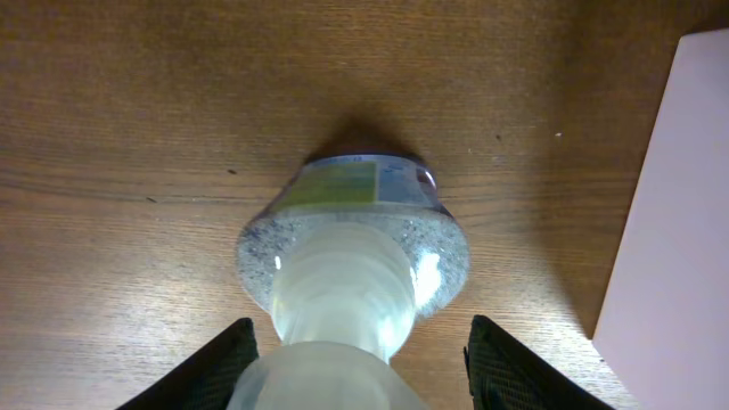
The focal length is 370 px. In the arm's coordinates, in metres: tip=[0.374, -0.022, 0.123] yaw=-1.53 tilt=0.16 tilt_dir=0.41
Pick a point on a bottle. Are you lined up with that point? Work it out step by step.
Bottle: at (354, 246)
Where the gripper would land: (364, 309)
Error right in the image ~ -0.005 m
Error up in the image ~ 0.012 m
Image right, in the arm's axes = (cos(yaw), sin(yaw)) = (cos(-1.53), sin(-1.53)) = (0.041, -0.999)
Image up, in the arm's axes = (-sin(yaw), cos(yaw)) = (0.999, 0.041)
Move = error right * image right + error up * image up = -0.005 * (0.041, -0.999) + 0.012 * (0.999, 0.041) = (0.012, 0.005) m
New position = tip + move = (0.374, -0.022) + (0.012, 0.005) = (0.386, -0.017) m
Length of the move = sqrt(0.012**2 + 0.005**2) = 0.013 m
Lined up (within 0.02 m)? 0.013 < 0.02, so yes
